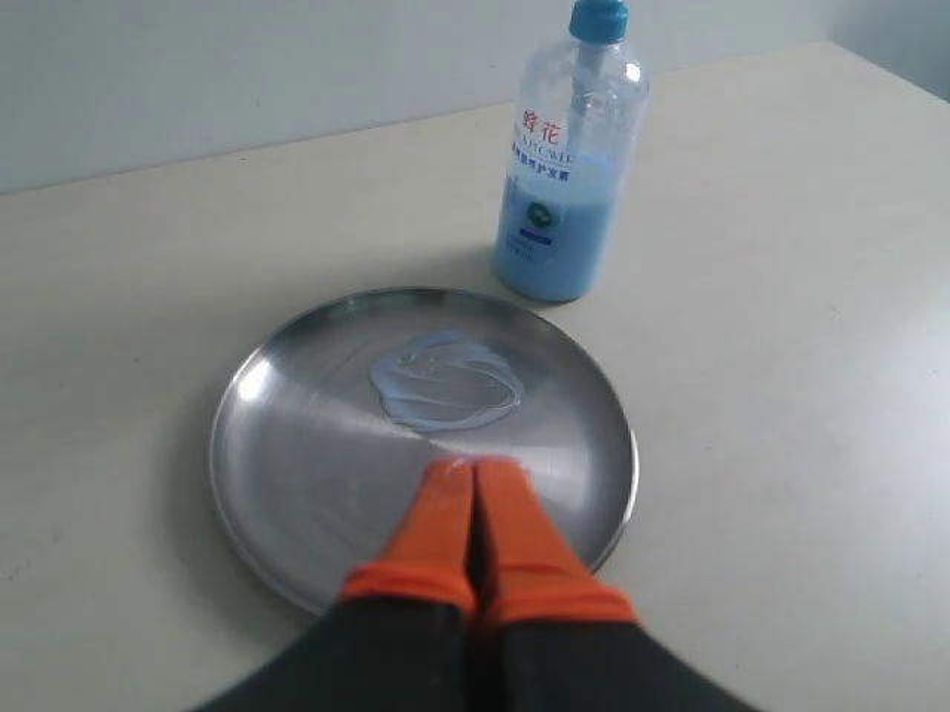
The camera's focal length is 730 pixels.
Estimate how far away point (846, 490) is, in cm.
46.4
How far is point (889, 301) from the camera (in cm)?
60.7
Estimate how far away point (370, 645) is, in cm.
6.8
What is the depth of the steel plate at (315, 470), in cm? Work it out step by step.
Physical size: about 25.5 cm
Edge pixels: (211, 472), (621, 408)
Size in pixels = sqrt((621 - 211)^2 + (472 - 408)^2) = 415 px
Distance = focal length * physical size / size in pixels = 730 * 25.5 / 415 = 44.9 cm
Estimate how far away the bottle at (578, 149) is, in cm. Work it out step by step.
Physical size: about 7.9 cm
Edge pixels: (514, 133), (628, 162)
Size in pixels = sqrt((628 - 514)^2 + (162 - 133)^2) = 118 px
Distance = focal length * physical size / size in pixels = 730 * 7.9 / 118 = 48.9 cm
